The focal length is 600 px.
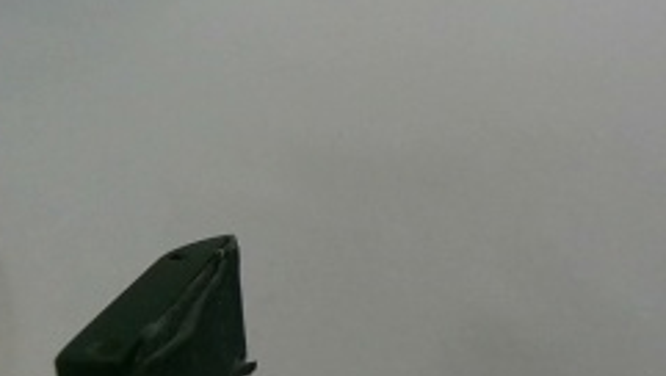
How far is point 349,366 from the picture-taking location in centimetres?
16.0

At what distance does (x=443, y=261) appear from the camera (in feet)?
0.584

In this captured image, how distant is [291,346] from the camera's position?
0.541ft

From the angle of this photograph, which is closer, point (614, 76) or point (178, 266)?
point (178, 266)

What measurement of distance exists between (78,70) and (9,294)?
0.098 metres

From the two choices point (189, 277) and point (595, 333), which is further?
point (595, 333)

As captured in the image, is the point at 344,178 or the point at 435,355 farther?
the point at 344,178

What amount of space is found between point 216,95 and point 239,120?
16 millimetres

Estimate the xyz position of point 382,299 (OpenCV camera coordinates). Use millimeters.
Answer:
(15, 32, 172)

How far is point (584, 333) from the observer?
0.159 m

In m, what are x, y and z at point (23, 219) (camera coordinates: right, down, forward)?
(-0.096, 0.011, 0.202)

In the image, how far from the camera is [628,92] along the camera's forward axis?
0.217m

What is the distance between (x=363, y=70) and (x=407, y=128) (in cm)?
3.5

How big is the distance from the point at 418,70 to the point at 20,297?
0.154 m

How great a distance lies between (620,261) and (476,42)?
0.110m

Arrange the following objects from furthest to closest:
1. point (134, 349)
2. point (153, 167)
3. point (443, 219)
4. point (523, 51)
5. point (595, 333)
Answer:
point (523, 51)
point (153, 167)
point (443, 219)
point (595, 333)
point (134, 349)

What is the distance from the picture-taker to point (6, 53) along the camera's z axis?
0.839 ft

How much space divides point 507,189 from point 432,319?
2.14 inches

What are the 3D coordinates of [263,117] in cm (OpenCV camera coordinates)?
(-2.4, -2.5, 22.3)

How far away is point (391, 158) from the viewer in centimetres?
20.6

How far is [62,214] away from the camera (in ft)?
0.662

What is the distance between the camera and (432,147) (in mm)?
208

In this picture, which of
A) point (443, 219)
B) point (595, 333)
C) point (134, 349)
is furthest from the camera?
point (443, 219)
